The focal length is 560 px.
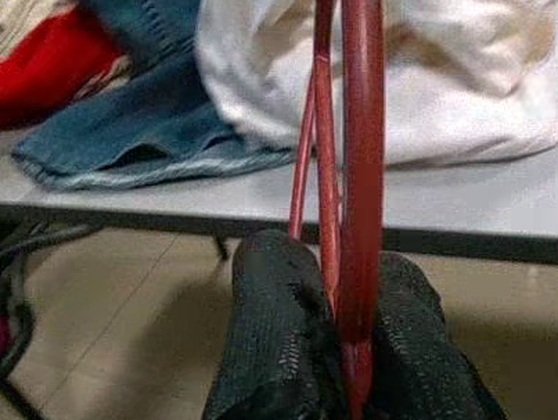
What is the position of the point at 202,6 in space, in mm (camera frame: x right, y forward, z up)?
(-40, 294, 106)

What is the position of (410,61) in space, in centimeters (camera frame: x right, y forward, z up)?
(6.4, 27.3, 7.2)

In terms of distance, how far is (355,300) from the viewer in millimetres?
65

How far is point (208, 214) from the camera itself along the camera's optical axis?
0.280m

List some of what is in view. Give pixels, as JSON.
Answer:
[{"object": "hanger", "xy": [359, 104]}]

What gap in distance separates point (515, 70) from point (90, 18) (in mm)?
355

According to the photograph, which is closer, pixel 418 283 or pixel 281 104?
pixel 418 283

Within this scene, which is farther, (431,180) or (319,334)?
(431,180)

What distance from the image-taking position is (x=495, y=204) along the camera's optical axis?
0.771 ft

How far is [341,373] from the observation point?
0.063 m

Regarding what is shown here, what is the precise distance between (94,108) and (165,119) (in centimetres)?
5.5

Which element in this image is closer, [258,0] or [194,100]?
[258,0]

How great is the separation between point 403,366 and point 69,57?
18.37 inches

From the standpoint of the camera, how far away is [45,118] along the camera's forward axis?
0.457 m

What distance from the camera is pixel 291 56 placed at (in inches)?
11.02

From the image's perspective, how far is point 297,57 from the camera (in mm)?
278

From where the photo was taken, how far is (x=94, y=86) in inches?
18.66

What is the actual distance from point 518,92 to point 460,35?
0.049 meters
